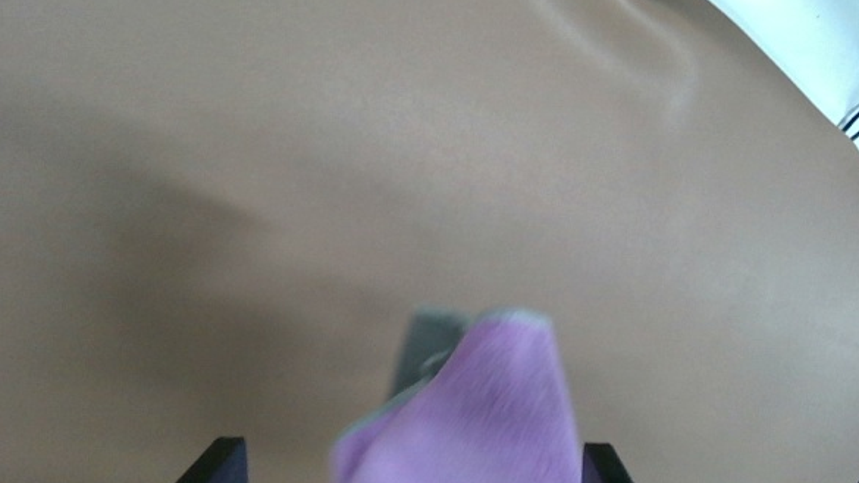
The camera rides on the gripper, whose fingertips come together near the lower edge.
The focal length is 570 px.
From this vantage point, how far off is the towel seen at column 476, row 473? Tell me briefly.
Answer:
Roughly 21.6 centimetres from the viewpoint.
The towel seen at column 476, row 473 sideways from the fingers: how far? Tell me briefly.
Answer:
2.0 centimetres to the right, roughly.
